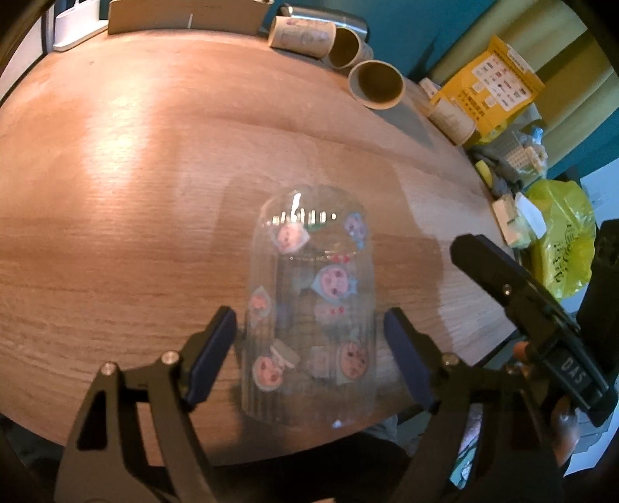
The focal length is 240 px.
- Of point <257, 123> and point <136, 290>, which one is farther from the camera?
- Point <257, 123> is farther.
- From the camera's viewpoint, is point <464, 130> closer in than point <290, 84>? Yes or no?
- no
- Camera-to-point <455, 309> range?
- Roughly 214mm from the viewpoint.
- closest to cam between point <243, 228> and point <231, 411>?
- The closer one is point <231, 411>.
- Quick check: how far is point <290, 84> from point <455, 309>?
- It's about 313mm.
